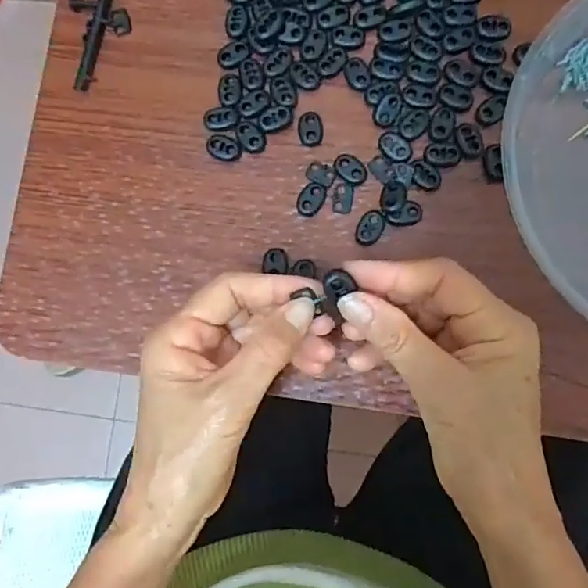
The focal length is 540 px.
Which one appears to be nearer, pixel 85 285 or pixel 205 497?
pixel 205 497

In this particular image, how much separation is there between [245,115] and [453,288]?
7.11 inches

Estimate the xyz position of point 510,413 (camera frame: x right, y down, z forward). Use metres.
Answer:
(0.091, 0.050, 0.227)

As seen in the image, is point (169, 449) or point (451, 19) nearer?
point (169, 449)

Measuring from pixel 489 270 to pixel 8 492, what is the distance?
0.445 m

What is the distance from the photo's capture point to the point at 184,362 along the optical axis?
24.2cm

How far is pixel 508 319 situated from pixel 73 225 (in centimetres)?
27.0

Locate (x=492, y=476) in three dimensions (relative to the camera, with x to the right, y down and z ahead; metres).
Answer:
(0.083, 0.077, 0.227)

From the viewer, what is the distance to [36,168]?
0.353 m

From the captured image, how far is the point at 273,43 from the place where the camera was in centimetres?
34.4

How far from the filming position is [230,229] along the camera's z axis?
1.129 ft

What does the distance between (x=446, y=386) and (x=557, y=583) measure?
9.9 cm

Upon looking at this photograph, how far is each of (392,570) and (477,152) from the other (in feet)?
0.900

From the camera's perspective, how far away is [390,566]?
0.359 metres

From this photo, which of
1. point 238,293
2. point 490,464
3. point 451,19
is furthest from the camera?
point 451,19

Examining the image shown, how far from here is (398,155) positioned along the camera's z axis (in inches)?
12.94

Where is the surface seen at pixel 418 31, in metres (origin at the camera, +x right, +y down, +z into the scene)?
(0.078, -0.165, 0.340)

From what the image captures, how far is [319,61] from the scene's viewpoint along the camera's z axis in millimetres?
343

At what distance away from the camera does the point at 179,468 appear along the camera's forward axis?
0.759 ft

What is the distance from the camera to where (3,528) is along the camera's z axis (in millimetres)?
475

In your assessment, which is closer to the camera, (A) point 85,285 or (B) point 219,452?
(B) point 219,452

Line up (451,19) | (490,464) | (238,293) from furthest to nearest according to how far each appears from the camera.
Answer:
(451,19) > (238,293) > (490,464)
